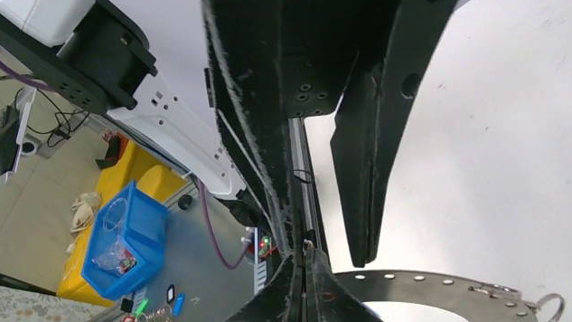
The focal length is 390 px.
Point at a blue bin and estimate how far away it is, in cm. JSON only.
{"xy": [134, 208], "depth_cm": 89.9}
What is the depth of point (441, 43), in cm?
66.5
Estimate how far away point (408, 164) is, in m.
0.573
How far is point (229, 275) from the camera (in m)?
0.707
